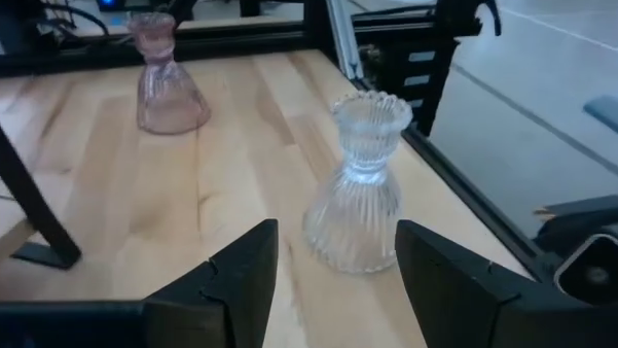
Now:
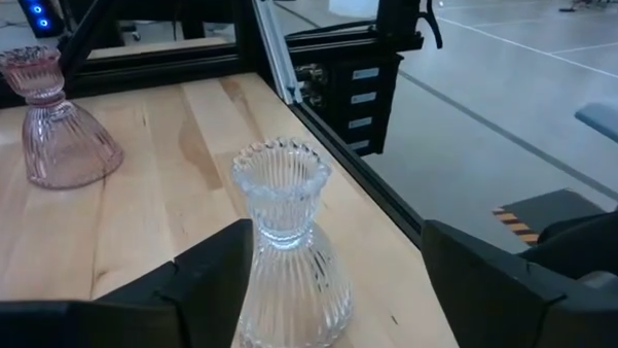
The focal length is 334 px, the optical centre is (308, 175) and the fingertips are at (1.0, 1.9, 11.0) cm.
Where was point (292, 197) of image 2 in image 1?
[381, 132]
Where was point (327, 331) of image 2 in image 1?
[382, 258]
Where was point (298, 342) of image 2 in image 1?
[362, 261]
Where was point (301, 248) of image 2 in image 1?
[376, 183]
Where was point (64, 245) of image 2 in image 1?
[172, 176]
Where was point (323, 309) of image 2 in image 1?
[384, 241]
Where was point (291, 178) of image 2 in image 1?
[380, 120]
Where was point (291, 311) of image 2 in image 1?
[360, 235]
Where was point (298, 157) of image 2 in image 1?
[386, 104]
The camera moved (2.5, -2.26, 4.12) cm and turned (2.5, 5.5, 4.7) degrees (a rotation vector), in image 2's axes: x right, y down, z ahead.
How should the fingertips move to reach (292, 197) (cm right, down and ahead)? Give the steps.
Match in image 1: (381, 132)
Lens distortion: small
Corrected for the turn = (381, 132) rotated by (-2.5, -5.5, -4.7) degrees = (345, 143)
Parallax in y = 143 − 197 = -54 px
Pixels from centre = 143 − 175 = -32 px
Depth = (focal length × move down − pixels from centre × move ahead) ÷ parallax = (334 × (-2.26) − (-32) × 4.12) ÷ (-54) = (-754.84 − (-131.84)) ÷ (-54) = -623 ÷ (-54) = 11.5 cm
Right of the camera = (x − centre x) × depth ÷ focal length = (292 − 308) × 11.5 ÷ 334 = -0.6 cm
Down from the camera = (y − centre y) × depth ÷ focal length = (197 − 175) × 11.5 ÷ 334 = 0.8 cm
From the fingertips = (right, down, depth) − fingertips = (-0.6, 0.8, 11.5) − (1.0, 1.9, 11.0) = (-1.6, -1.1, 0.5) cm
Between the fingers? maybe
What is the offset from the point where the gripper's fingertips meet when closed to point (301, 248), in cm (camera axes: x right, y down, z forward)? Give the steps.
Match in image 1: (376, 183)
Lens distortion: small
Corrected for the turn = (376, 183) rotated by (-2.5, -5.5, -4.7) degrees = (344, 193)
Parallax in y = 193 − 248 = -55 px
Pixels from centre = 193 − 175 = 18 px
Depth = (focal length × move down − pixels from centre × move ahead) ÷ parallax = (334 × (-2.26) − 18 × 4.12) ÷ (-55) = (-754.84 − 74.16) ÷ (-55) = -829 ÷ (-55) = 15.1 cm
Right of the camera = (x − centre x) × depth ÷ focal length = (301 − 308) × 15.1 ÷ 334 = -0.3 cm
Down from the camera = (y − centre y) × depth ÷ focal length = (248 − 175) × 15.1 ÷ 334 = 3.3 cm
From the fingertips = (right, down, depth) − fingertips = (-0.3, 3.3, 15.1) − (1.0, 1.9, 11.0) = (-1.3, 1.4, 4.1) cm
Between the fingers? no
